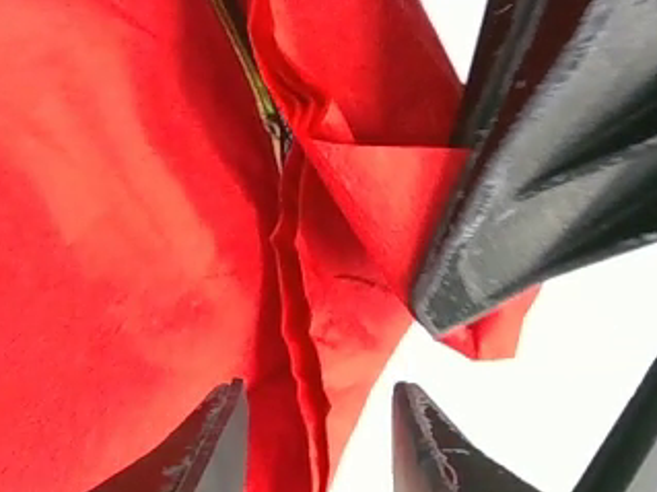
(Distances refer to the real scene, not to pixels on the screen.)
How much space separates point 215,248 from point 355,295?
0.041 metres

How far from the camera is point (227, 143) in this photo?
0.596 ft

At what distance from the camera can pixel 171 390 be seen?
178 millimetres

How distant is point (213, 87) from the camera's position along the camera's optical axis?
0.177 m

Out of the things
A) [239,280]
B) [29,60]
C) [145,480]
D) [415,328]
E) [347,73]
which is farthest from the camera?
[415,328]

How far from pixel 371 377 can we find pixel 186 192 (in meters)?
0.075

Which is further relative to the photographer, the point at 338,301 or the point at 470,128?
the point at 338,301

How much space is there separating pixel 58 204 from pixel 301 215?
58 millimetres

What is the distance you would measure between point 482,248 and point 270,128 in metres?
0.057

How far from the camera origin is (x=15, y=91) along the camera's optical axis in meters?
0.146

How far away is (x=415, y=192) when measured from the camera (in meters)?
0.165

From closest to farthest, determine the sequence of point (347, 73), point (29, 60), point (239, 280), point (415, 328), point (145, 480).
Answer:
point (145, 480) → point (29, 60) → point (347, 73) → point (239, 280) → point (415, 328)

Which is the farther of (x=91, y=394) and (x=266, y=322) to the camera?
(x=266, y=322)

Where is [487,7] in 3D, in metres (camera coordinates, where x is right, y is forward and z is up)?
(0.032, 0.164, 0.047)

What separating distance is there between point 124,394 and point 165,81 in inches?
2.60

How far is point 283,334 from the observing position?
0.651 feet

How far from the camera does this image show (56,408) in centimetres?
15.9

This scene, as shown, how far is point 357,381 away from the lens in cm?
21.1

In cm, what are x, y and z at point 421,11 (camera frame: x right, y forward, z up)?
(2.0, 18.1, 5.1)

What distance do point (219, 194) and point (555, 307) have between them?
17.1cm

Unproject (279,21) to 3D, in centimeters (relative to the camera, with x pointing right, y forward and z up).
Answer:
(-0.9, 15.5, 4.2)

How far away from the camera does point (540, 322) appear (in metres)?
0.301
